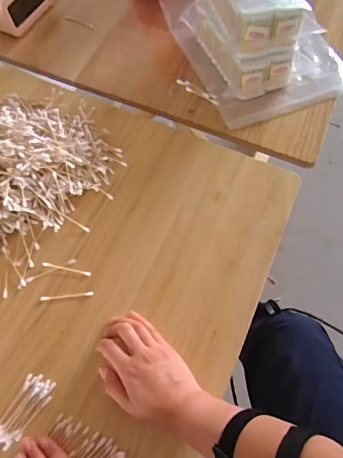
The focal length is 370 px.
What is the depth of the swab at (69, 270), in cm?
54.4
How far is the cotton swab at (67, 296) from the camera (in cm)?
52.7
